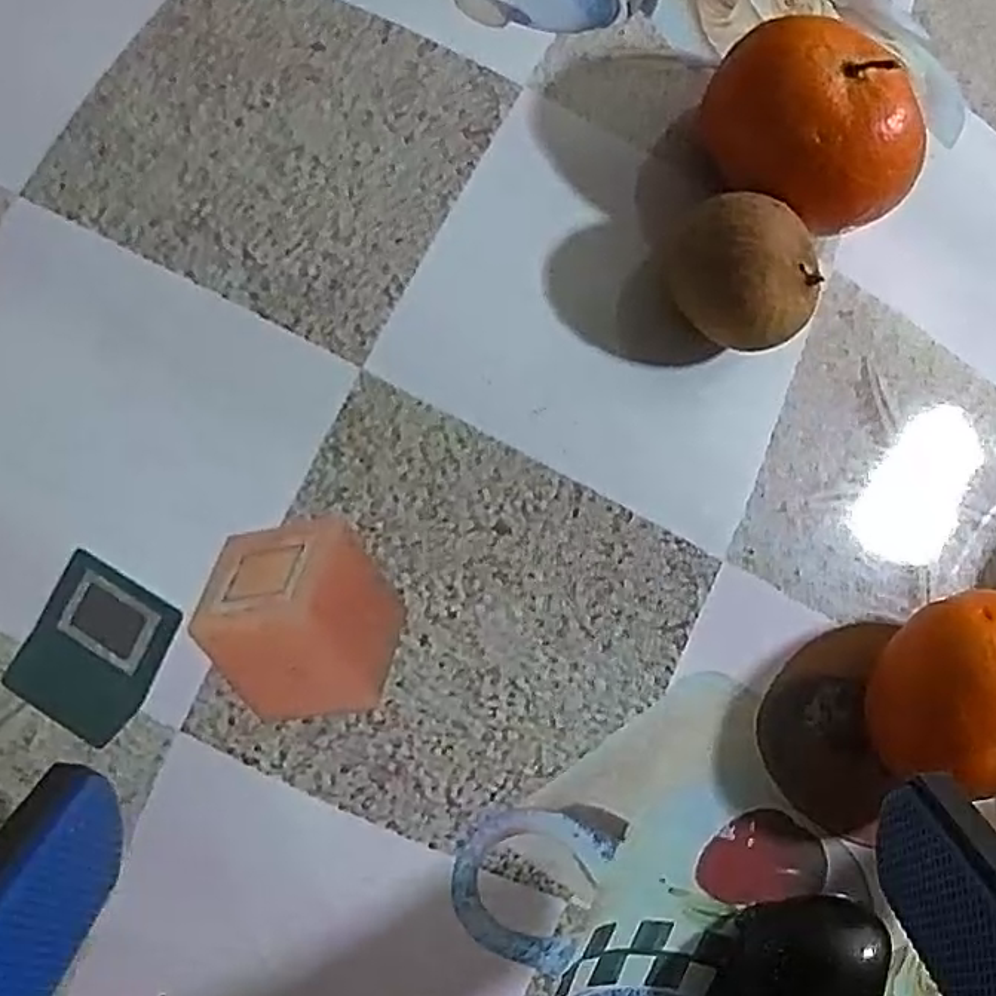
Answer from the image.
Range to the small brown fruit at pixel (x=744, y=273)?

About 0.133 metres from the camera.

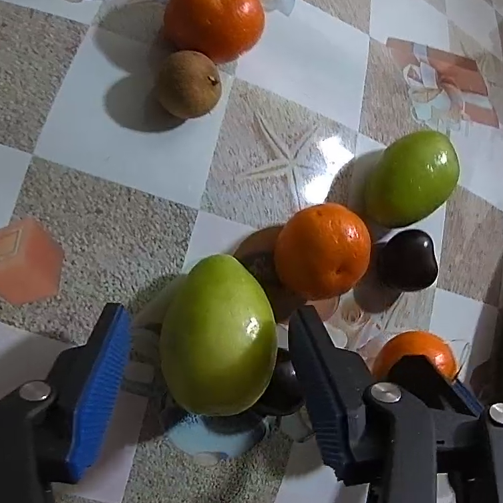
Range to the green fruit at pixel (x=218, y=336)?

About 0.116 metres from the camera.

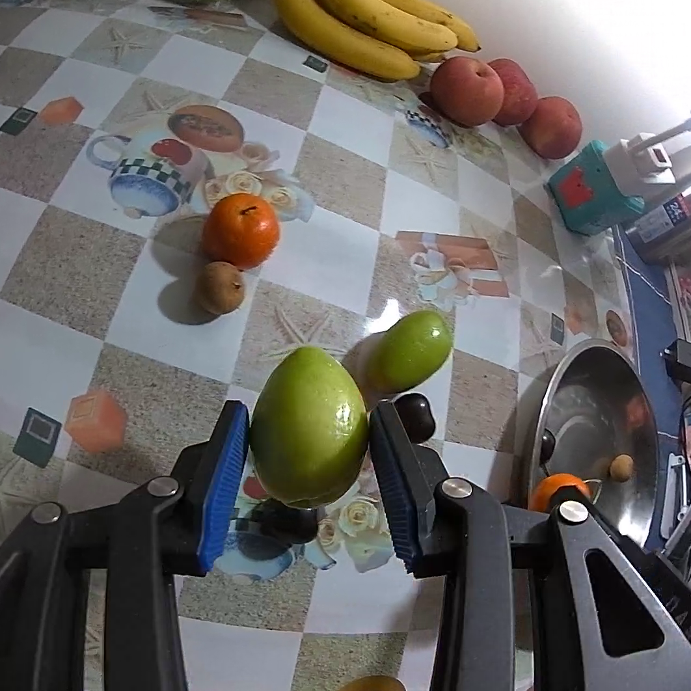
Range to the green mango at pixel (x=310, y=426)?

About 0.106 metres from the camera.

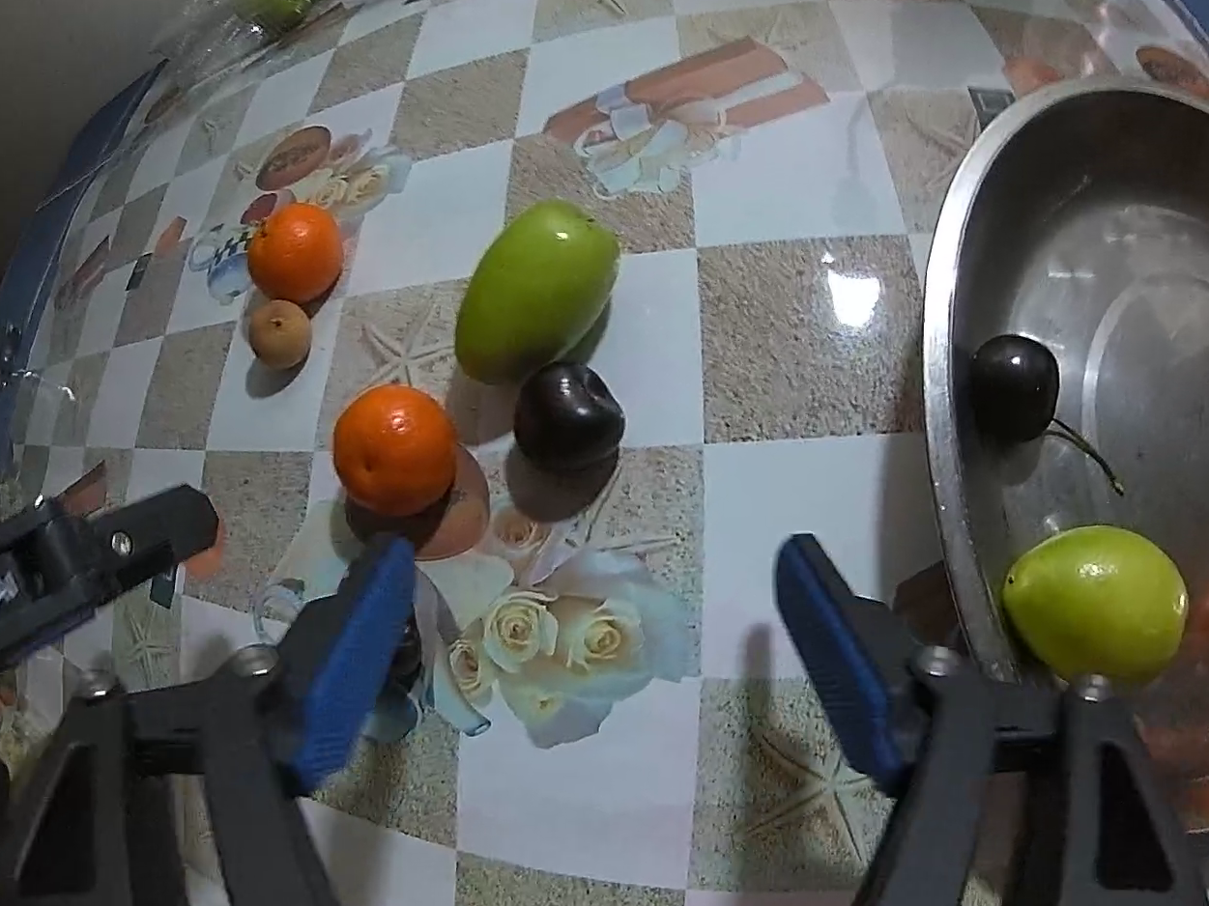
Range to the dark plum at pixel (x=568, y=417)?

About 0.146 metres from the camera.

